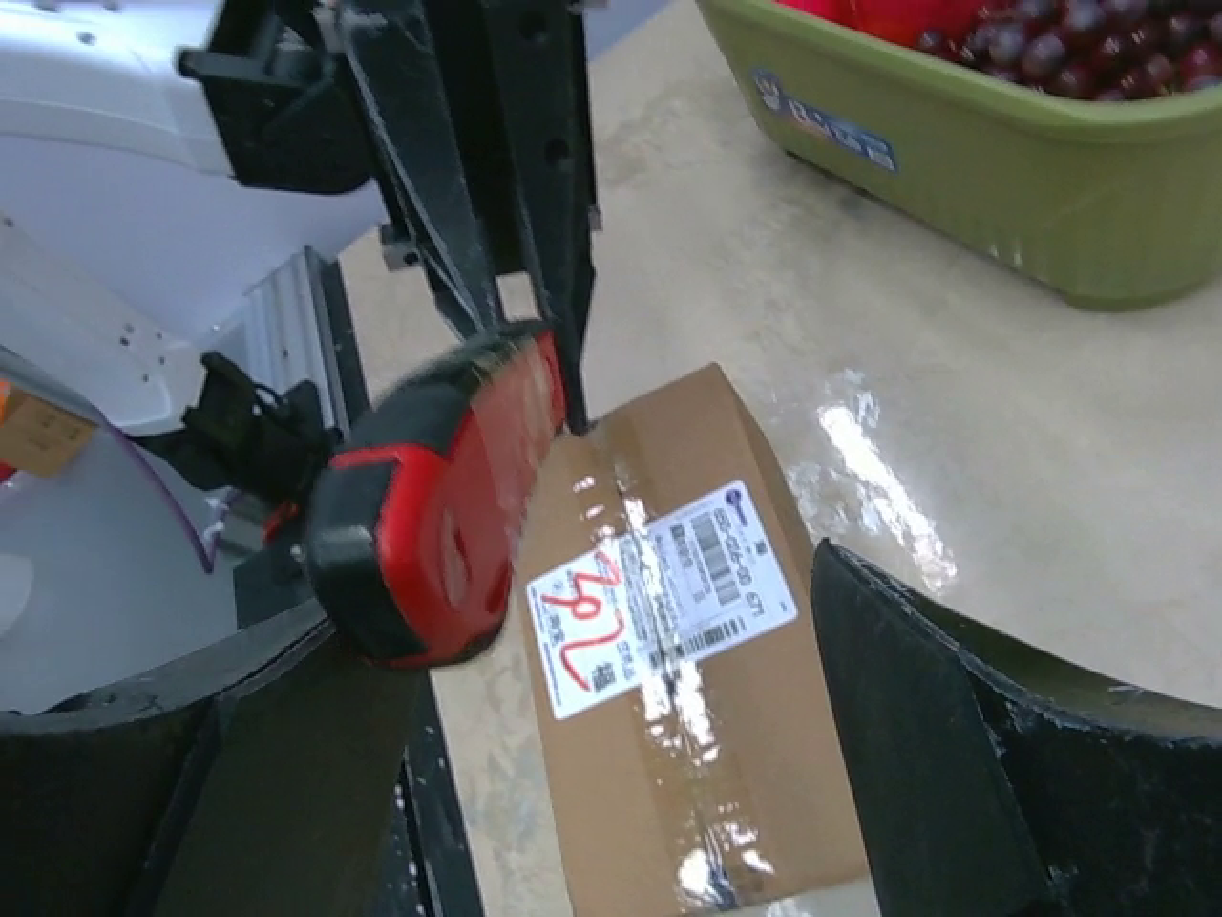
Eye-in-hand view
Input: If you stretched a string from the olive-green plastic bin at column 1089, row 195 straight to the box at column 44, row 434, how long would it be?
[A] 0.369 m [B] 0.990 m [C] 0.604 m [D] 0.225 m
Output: B
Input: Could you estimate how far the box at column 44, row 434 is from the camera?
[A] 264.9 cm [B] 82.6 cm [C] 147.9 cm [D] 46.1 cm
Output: B
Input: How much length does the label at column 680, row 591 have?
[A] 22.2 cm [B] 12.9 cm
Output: B
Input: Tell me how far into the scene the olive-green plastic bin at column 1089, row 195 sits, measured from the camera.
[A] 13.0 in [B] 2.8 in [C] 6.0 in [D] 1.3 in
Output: A
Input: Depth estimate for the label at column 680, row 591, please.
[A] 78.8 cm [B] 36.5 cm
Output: B
